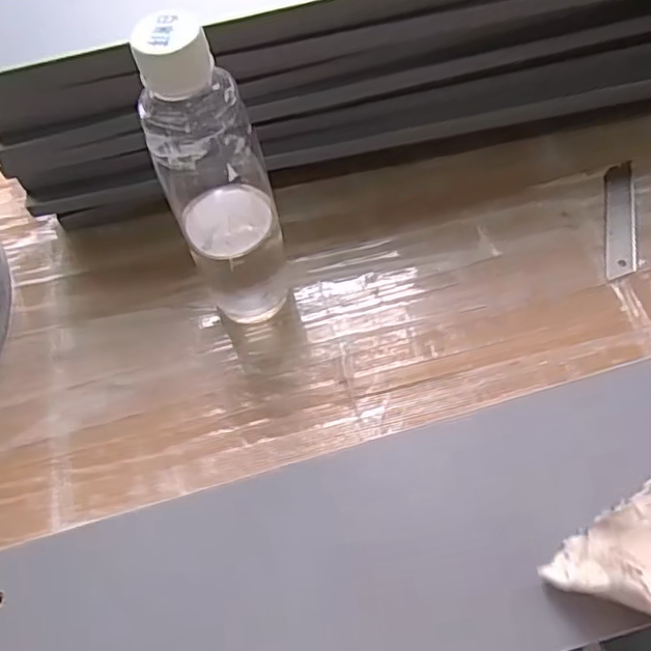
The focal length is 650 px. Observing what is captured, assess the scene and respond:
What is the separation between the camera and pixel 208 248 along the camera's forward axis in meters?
0.37

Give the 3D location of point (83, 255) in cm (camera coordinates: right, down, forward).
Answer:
(-17.6, -5.1, 47.0)

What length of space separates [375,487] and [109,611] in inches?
6.49

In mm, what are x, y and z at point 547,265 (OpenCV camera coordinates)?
(147, -39, 431)

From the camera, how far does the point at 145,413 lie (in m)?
0.40

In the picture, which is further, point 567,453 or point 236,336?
point 236,336

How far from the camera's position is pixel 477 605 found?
0.38m

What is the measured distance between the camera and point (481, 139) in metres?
0.49

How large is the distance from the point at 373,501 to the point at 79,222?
0.30m

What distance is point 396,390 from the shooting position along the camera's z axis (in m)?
0.39

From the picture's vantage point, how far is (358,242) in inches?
17.99

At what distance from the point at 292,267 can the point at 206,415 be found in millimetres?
120

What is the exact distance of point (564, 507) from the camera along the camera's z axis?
38.2cm

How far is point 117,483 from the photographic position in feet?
1.24

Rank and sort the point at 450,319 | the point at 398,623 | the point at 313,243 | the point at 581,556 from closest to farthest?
the point at 581,556
the point at 398,623
the point at 450,319
the point at 313,243

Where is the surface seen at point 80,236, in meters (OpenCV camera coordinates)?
(-0.181, -0.065, 0.478)

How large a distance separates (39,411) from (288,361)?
0.16 metres

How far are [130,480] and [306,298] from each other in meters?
0.16

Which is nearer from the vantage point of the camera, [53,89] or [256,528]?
[256,528]

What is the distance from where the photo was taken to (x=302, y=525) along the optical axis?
377mm

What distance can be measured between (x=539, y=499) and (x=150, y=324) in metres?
0.27

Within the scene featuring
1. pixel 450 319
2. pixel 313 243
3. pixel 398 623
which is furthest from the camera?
pixel 313 243

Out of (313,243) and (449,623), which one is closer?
(449,623)
